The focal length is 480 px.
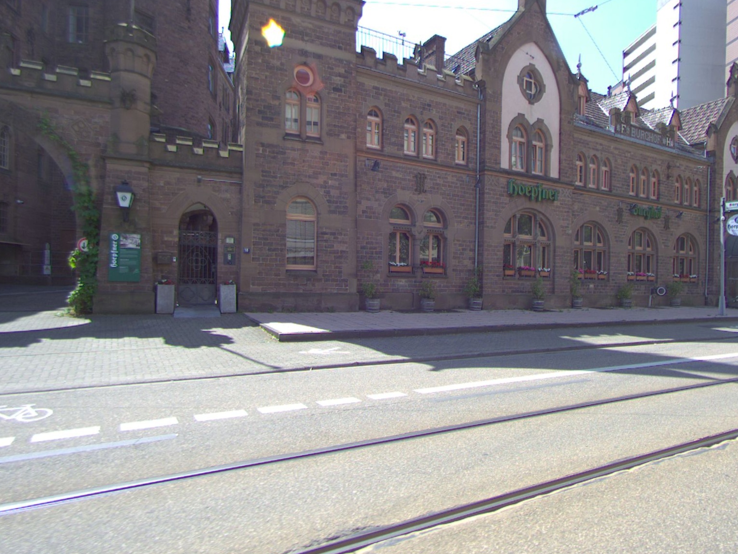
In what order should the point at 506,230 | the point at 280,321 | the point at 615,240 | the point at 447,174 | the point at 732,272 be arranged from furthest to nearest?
the point at 732,272
the point at 615,240
the point at 506,230
the point at 447,174
the point at 280,321

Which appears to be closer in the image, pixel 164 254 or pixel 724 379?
pixel 724 379

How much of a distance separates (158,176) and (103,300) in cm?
363

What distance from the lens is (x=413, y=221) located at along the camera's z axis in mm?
17142

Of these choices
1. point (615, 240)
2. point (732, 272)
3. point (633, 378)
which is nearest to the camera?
point (633, 378)

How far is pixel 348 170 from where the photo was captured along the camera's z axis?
15563mm

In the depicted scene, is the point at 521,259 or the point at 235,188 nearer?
the point at 235,188

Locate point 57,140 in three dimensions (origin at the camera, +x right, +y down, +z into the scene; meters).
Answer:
(-8.17, -3.44, 12.91)

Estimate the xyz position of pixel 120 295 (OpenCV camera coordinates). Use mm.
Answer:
(-6638, 467, 13065)

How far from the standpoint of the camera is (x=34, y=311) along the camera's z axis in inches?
485

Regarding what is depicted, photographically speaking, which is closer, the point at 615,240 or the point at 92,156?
the point at 92,156

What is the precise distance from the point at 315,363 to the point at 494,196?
12562 mm

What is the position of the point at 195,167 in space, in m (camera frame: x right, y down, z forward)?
(-5.05, -3.05, 14.15)

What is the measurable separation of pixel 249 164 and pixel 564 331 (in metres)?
10.4

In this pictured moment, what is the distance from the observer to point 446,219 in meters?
17.9

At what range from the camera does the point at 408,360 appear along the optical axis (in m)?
8.93

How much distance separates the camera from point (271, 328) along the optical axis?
35.8ft

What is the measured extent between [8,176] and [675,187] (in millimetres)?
34361

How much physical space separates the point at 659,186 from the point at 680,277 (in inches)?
208

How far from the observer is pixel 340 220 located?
15.5 metres

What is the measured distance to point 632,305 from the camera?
20.8 m

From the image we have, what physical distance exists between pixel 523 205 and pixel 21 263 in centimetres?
2452

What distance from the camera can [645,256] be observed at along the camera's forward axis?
2454cm
